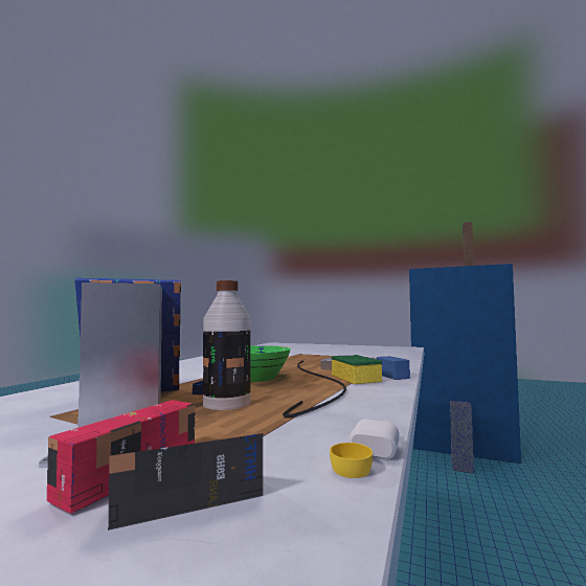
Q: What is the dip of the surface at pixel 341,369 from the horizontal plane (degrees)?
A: 90
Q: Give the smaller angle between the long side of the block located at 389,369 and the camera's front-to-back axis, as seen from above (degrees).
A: 20
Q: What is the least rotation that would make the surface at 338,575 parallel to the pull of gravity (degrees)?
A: 90
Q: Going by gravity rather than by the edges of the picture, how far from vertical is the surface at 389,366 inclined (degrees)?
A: 1
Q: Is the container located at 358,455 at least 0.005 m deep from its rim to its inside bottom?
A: yes
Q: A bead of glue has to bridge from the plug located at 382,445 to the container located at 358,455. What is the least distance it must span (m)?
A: 0.008
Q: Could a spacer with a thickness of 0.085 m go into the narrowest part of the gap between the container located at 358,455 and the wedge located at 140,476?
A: no
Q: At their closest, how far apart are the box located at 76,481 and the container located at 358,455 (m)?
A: 0.120
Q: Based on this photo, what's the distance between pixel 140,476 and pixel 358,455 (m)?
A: 0.167
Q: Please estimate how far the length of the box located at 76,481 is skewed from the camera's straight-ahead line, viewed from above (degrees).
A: 29
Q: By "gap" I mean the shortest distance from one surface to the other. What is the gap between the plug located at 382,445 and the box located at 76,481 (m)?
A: 0.136
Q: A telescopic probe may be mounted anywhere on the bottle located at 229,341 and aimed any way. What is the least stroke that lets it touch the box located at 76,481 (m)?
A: 0.118
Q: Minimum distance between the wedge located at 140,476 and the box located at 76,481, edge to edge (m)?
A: 0.007
